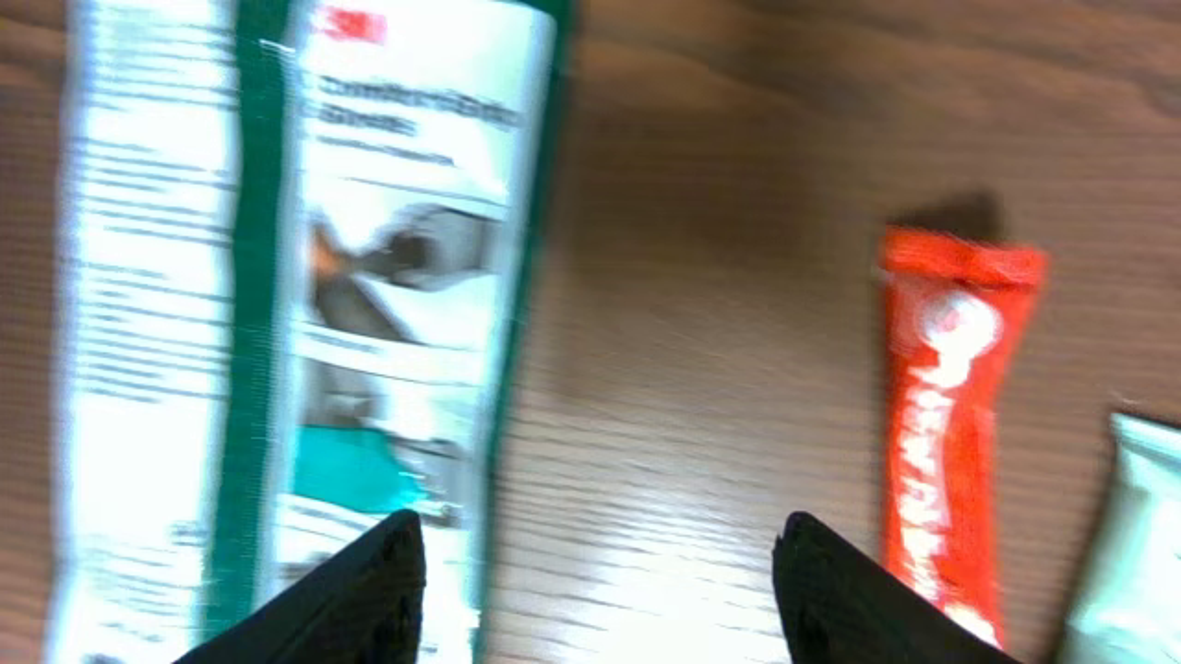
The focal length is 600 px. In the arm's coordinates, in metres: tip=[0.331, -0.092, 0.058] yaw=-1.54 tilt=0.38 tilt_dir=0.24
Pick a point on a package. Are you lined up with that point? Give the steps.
Package: at (309, 139)
Going straight down, the gripper lands at: (612, 433)
Gap right in the picture ≈ -0.086 m
Gap up in the picture ≈ 0.080 m
Picture right, in the arm's axes = (cos(yaw), sin(yaw)) = (cos(-1.54), sin(-1.54)) = (0.031, -1.000)
Picture up, in the arm's axes = (-sin(yaw), cos(yaw)) = (1.000, 0.031)
Move = gap right * picture right + gap up * picture up = -0.086 * (0.031, -1.000) + 0.080 * (1.000, 0.031) = (0.077, 0.088) m
Target = tip + move = (0.331, -0.092) + (0.077, 0.088) = (0.408, -0.004) m
Length of the move = sqrt(0.077^2 + 0.088^2) = 0.117 m
Lined up (within 0.02 m)? 0.117 >= 0.02, so no
